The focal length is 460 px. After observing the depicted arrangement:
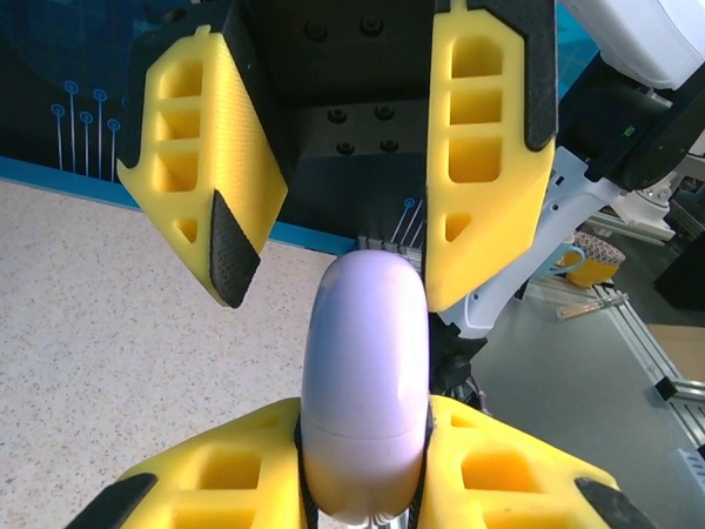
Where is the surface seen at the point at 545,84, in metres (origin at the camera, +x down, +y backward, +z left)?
(-0.037, -0.092, -0.039)

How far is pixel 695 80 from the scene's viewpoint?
317 mm

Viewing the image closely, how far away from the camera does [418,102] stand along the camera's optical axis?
0.473 ft

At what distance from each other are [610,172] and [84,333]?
1.756 feet

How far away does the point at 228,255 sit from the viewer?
0.347ft

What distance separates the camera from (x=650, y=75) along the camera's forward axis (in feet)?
1.035

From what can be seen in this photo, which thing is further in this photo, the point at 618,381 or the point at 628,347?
the point at 628,347

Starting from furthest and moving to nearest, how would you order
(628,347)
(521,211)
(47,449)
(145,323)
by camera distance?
(628,347), (145,323), (47,449), (521,211)

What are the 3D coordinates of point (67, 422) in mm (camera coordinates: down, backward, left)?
(145, -420, 262)

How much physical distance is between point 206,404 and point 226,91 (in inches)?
16.93

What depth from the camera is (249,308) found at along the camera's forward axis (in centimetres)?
59.5

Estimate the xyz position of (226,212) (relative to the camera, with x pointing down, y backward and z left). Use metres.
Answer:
(-0.012, -0.105, 0.029)

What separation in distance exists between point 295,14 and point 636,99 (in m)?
0.329

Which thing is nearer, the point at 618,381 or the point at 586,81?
the point at 586,81

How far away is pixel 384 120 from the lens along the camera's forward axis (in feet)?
0.498

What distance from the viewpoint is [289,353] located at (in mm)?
561

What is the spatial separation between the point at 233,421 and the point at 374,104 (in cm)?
10.7

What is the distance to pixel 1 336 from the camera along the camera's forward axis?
0.461m

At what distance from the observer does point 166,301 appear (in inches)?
22.05

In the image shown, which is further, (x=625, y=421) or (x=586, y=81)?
(x=625, y=421)

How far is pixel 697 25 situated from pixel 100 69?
0.656m

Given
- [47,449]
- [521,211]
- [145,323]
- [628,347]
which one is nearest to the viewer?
[521,211]

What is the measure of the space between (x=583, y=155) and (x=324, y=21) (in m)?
0.330
